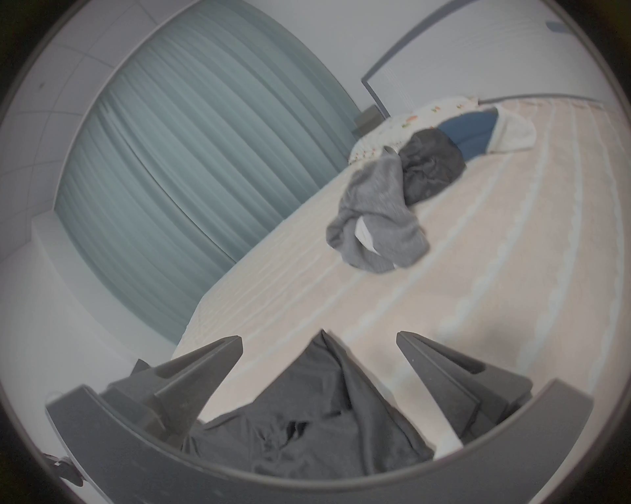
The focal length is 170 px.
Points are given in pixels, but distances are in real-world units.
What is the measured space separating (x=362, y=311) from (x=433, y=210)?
21.1cm

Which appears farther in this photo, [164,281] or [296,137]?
[164,281]

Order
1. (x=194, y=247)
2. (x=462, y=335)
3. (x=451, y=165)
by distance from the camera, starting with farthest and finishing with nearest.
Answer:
(x=194, y=247)
(x=451, y=165)
(x=462, y=335)

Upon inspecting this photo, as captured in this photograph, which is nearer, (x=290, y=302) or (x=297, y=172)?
(x=290, y=302)

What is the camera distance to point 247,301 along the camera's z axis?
49.0 cm

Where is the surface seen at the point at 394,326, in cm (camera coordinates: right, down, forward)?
(8.8, 8.2, 16.8)

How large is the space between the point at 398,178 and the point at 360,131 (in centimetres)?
134.9

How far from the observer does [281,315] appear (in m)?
0.323

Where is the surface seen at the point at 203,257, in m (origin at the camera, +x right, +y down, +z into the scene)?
(-1.019, 0.044, 1.384)

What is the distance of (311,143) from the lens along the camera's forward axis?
1.218 metres

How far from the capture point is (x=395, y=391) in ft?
0.386

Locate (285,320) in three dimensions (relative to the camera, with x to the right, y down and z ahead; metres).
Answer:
(-0.055, 0.128, 0.303)

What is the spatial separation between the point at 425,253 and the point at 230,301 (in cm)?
66.3

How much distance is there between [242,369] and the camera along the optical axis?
270 millimetres

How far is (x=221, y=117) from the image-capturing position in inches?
39.16

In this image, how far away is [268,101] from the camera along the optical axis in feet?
3.359

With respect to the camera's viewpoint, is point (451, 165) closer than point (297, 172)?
Yes

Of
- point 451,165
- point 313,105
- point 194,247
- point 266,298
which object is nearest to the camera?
point 451,165

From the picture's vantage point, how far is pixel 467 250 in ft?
0.536

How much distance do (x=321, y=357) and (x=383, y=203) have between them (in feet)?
0.712

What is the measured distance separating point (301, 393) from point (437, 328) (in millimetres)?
168

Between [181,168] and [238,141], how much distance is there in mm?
524

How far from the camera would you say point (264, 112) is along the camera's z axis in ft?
3.453
